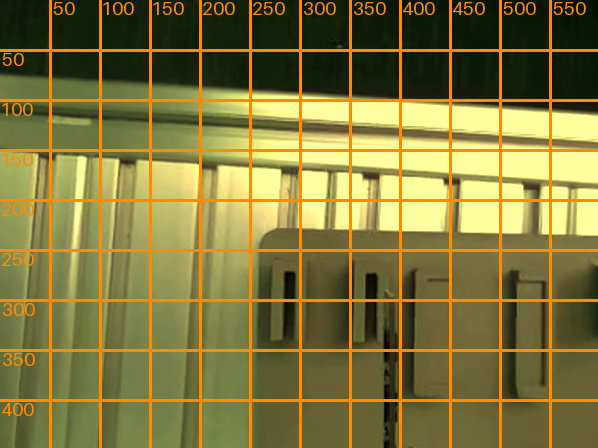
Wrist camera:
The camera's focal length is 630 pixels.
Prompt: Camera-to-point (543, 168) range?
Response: The range from the camera to point (543, 168) is 301 millimeters.

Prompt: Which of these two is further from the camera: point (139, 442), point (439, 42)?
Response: Out of point (139, 442) and point (439, 42), the one further from the camera is point (439, 42).

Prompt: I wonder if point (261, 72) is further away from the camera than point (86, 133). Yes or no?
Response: Yes

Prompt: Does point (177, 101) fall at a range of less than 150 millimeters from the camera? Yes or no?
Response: No

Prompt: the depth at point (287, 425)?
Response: The camera sees point (287, 425) at a depth of 298 millimeters.

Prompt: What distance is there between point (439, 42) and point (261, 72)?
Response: A string stretched from point (439, 42) to point (261, 72) would measure 324 millimeters.

